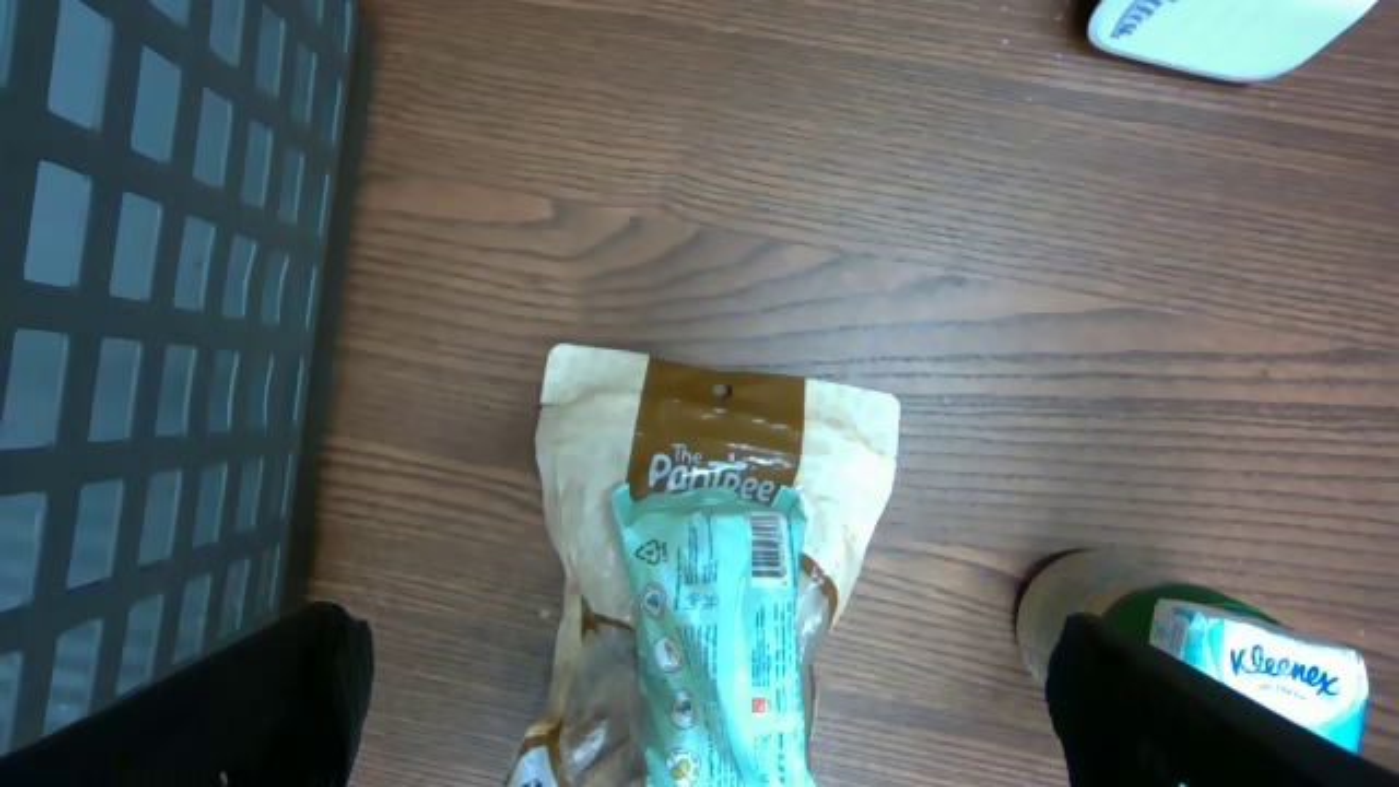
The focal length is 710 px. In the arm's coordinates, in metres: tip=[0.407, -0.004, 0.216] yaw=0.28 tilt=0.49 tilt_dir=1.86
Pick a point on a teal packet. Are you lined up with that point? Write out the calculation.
Teal packet: at (711, 545)
Where the gripper would land: (701, 499)
Error right in the picture ≈ 0.004 m
Error up in the picture ≈ -0.016 m
Picture right, in the arm's axes = (cos(yaw), sin(yaw)) = (cos(0.28), sin(0.28)) = (0.961, 0.276)
Picture up, in the arm's axes = (-sin(yaw), cos(yaw)) = (-0.276, 0.961)
Move = error right × picture right + error up × picture up = 0.004 × (0.961, 0.276) + (-0.016) × (-0.276, 0.961) = (0.008, -0.014) m
New position = tip + move = (0.407, -0.004) + (0.008, -0.014) = (0.415, -0.018) m
Length of the move = √(0.008² + (-0.014)²) = 0.016 m
Lined up (within 0.02 m)? 0.016 < 0.02, so yes
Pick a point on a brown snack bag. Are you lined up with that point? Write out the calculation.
Brown snack bag: at (659, 425)
Where the gripper would land: (701, 499)
Error right in the picture ≈ -0.018 m
Error up in the picture ≈ 0.029 m
Picture right, in the arm's axes = (cos(yaw), sin(yaw)) = (cos(0.28), sin(0.28)) = (0.961, 0.276)
Picture up, in the arm's axes = (-sin(yaw), cos(yaw)) = (-0.276, 0.961)
Move = error right × picture right + error up × picture up = -0.018 × (0.961, 0.276) + 0.029 × (-0.276, 0.961) = (-0.025, 0.023) m
New position = tip + move = (0.407, -0.004) + (-0.025, 0.023) = (0.382, 0.019) m
Length of the move = √((-0.025)² + 0.023²) = 0.034 m
Lined up (within 0.02 m)? 0.034 ≥ 0.02, so no
